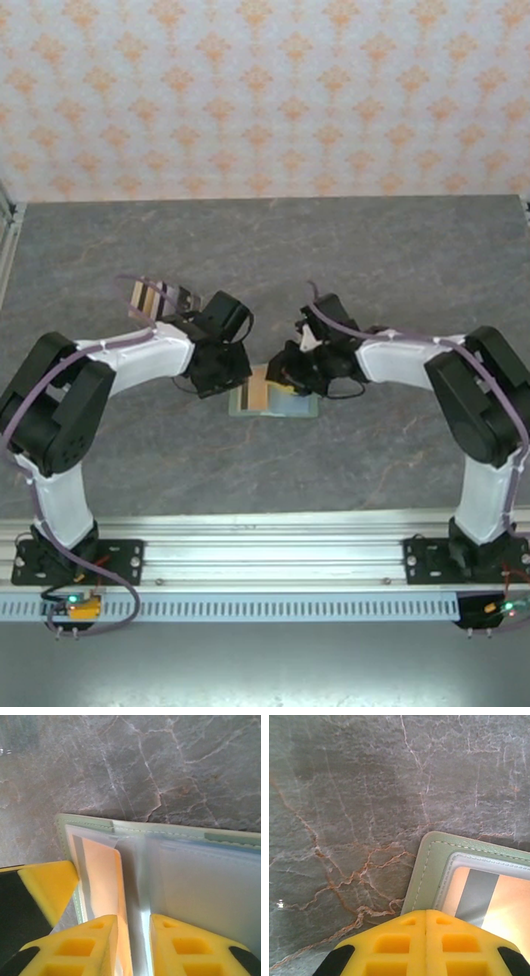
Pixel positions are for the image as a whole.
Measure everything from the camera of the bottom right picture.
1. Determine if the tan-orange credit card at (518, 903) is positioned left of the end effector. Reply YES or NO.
NO
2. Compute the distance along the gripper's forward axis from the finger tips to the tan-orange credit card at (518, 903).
The fingertips would come level with the tan-orange credit card at (518, 903) after a forward move of 0.4 inches.
